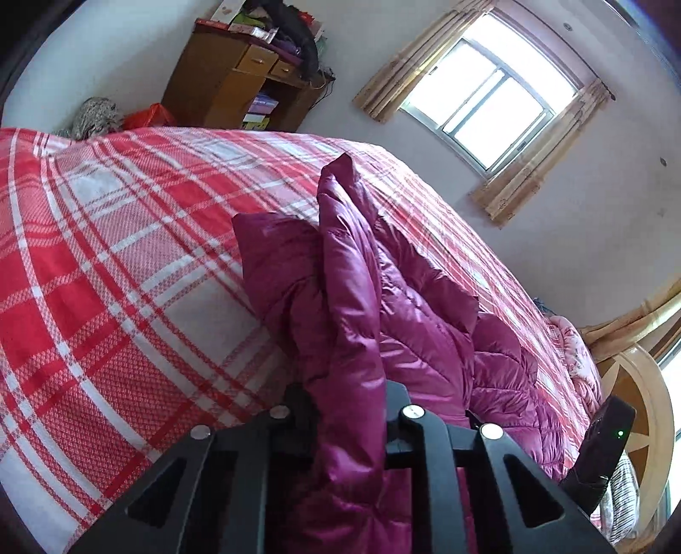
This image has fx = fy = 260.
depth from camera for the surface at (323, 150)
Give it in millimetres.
Approx. 503 millimetres.

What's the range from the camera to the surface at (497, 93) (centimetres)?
Approx. 142.1 centimetres.

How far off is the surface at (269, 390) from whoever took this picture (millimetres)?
Approx. 137 millimetres.

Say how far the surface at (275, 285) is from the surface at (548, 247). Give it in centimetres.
Approx. 247.3 centimetres.

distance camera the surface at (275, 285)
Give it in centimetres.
Approx. 12.2 centimetres.

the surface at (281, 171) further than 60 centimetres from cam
No.

